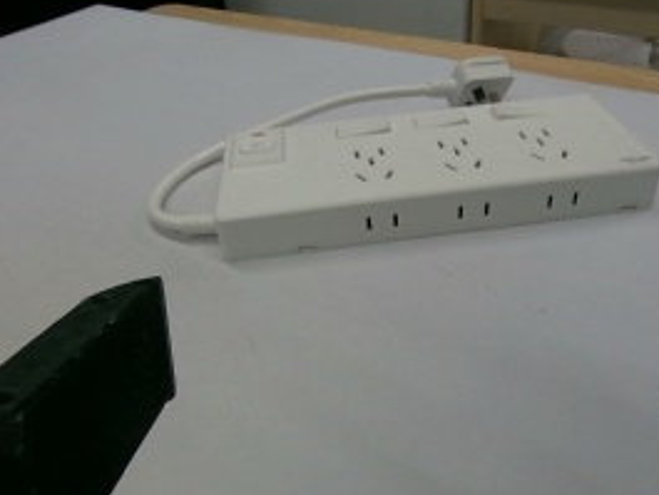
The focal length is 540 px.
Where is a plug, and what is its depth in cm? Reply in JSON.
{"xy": [483, 78], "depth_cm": 33.1}
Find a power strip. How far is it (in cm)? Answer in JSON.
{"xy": [361, 180], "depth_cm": 26.0}
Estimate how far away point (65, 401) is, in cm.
6.5
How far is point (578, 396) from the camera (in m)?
0.19
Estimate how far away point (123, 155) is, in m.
0.35
